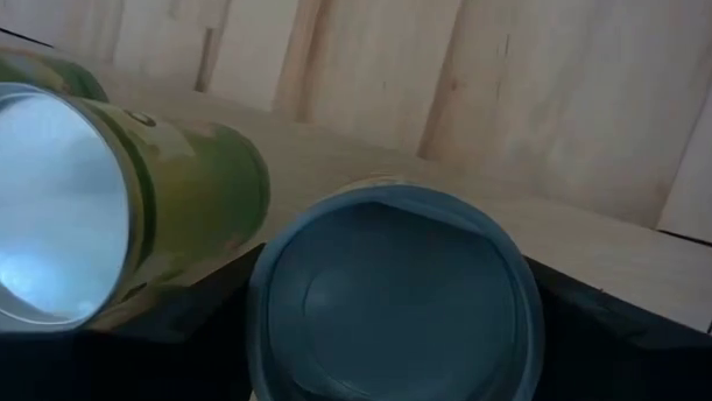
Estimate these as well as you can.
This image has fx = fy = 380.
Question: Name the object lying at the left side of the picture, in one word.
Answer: Can

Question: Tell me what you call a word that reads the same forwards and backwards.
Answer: A palindrome

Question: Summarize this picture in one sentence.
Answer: A round bluish-grey lid or container end fills the lower middle, with a green-patterned can lying to its left against pale wooden boards.

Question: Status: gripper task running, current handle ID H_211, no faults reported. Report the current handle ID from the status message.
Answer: The handle ID is H_211.

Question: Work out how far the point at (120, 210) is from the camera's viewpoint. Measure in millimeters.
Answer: about 95 millimeters

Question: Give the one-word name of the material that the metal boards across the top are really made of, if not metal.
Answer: Wood

